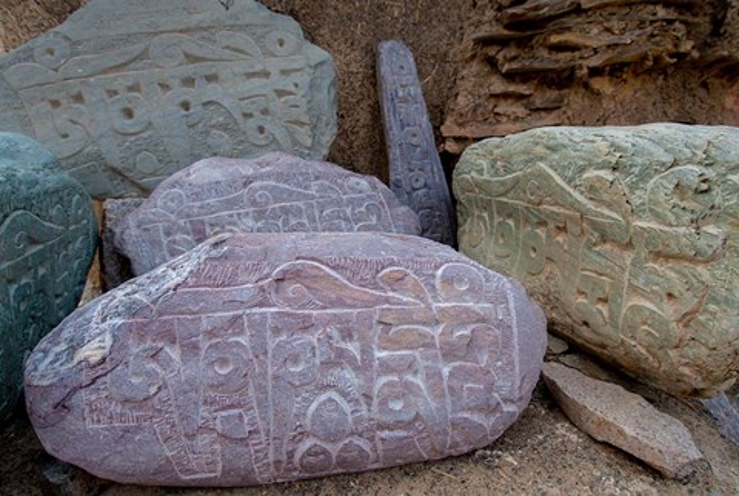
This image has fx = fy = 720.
What's your best estimate of how long the mani stone at [285, 362] is?
(A) 44.0 centimetres
(B) 24.9 centimetres
(A)
What is the distance between the camera and the mani stone at [285, 362]?
(A) 60.3 centimetres
(B) 28.7 centimetres
(A)
